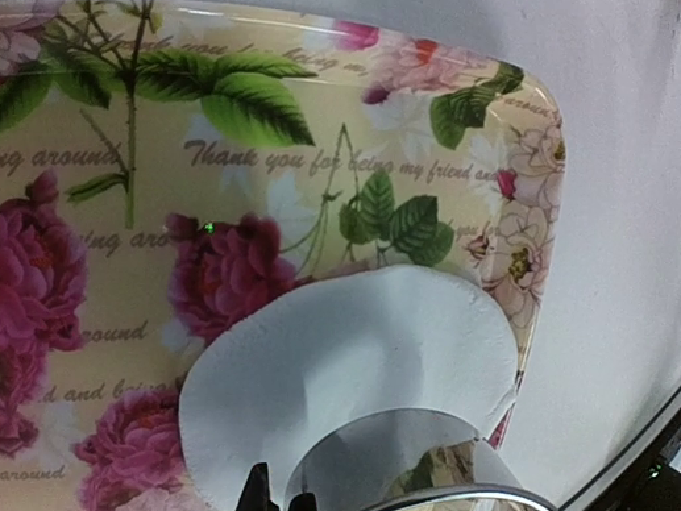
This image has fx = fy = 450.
[request] Need depth of the dough @ column 357, row 341 from the camera.
[reply] Measured from the camera, the dough @ column 357, row 341 is 114 mm away.
[request] Hey, which is nearer the camera, the spot at column 156, row 474 or the tray @ column 55, row 116?
[reply] Of the spot at column 156, row 474 and the tray @ column 55, row 116, the camera is closer to the tray @ column 55, row 116.
[request] How far does the spot at column 178, row 69 lie from the point of view of this shot?
[reply] From where the picture was taken, the spot at column 178, row 69 is about 82 mm away.
[request] How much distance separates the camera from the spot at column 113, row 505?
[reply] The distance from the camera to the spot at column 113, row 505 is 99 mm.
[request] Does the spot at column 269, row 100 lie beyond 70 mm of the camera?
[reply] Yes.
[request] camera to the spot at column 434, row 253 distance pls
[reply] Relative to the camera, the spot at column 434, row 253 sits at a depth of 125 mm.
[request] How much distance separates the camera from the spot at column 613, row 28?
[reply] The spot at column 613, row 28 sits 145 mm from the camera.
[request] How far would I have to move to get from the spot at column 52, row 258 to the spot at column 113, row 505 in a straight line?
[reply] Taking depth into account, the spot at column 52, row 258 and the spot at column 113, row 505 are 71 mm apart.
